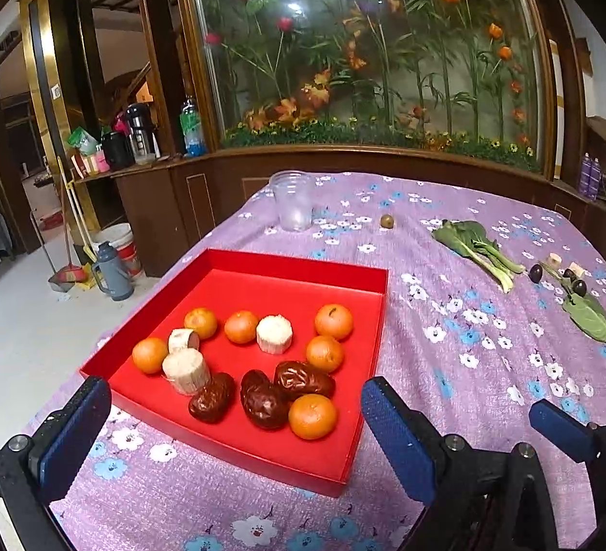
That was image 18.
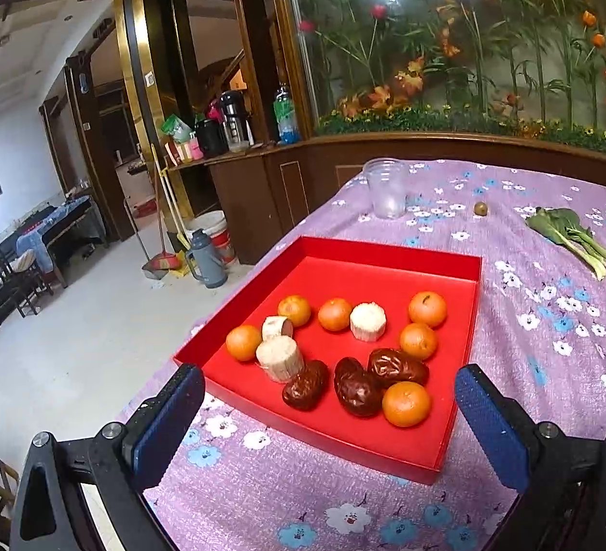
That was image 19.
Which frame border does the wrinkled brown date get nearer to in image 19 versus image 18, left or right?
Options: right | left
right
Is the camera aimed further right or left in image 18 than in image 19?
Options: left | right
right
